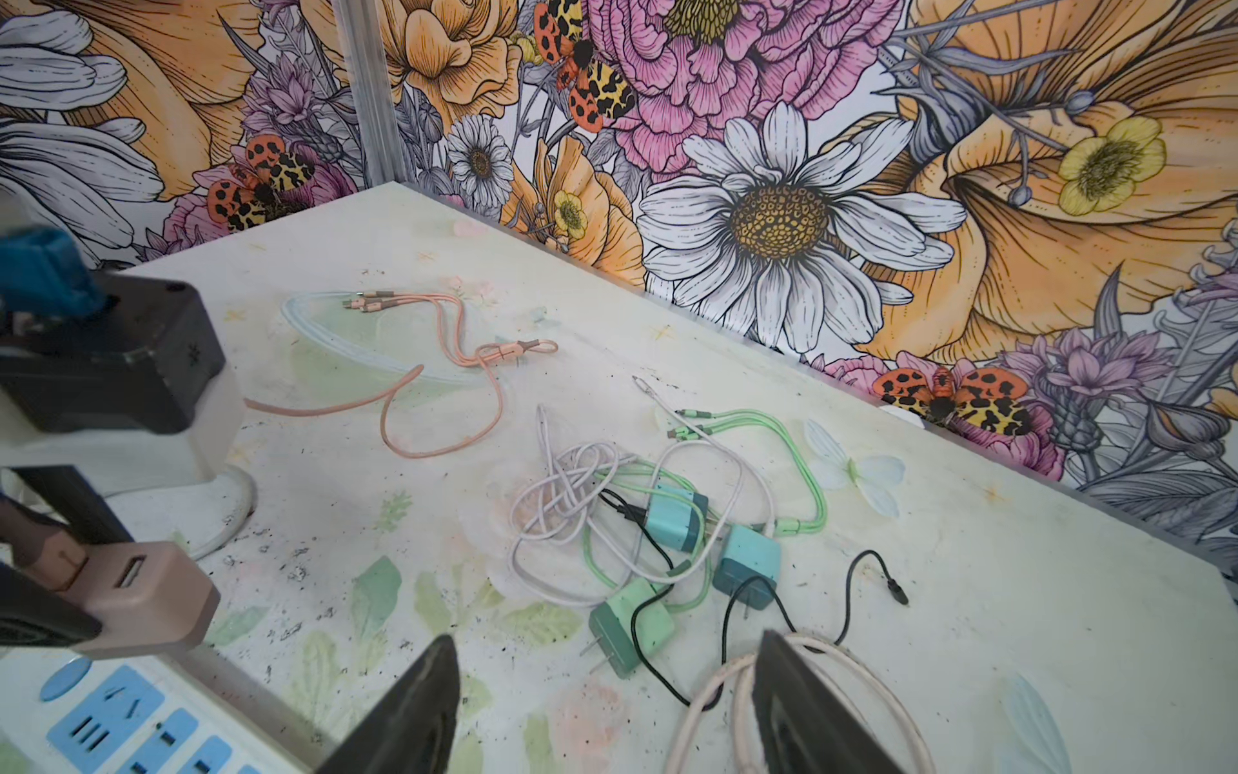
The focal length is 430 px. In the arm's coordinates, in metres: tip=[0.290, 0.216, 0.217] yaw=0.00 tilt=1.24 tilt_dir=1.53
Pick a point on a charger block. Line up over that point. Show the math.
Charger block: pixel (612, 614)
Where the gripper would land: below the picture
Offset right in the picture ≈ 0.030 m
Offset up in the picture ≈ 0.077 m
Picture right, in the arm's axes = (cos(yaw), sin(yaw)) = (cos(0.00), sin(0.00)) = (1.000, 0.000)
Picture up, in the arm's axes = (-sin(yaw), cos(yaw)) = (0.000, 1.000)
Move = offset right × picture right + offset up × picture up = 0.030 × (1.000, 0.000) + 0.077 × (0.000, 1.000) = (0.030, 0.077) m
Goal = tip + move = (0.290, 0.216) + (0.030, 0.077) = (0.320, 0.293) m
Length of the move = √(0.030² + 0.077²) = 0.083 m
Lined up before the move (within 0.02 m)? 0.083 ≥ 0.02, so no
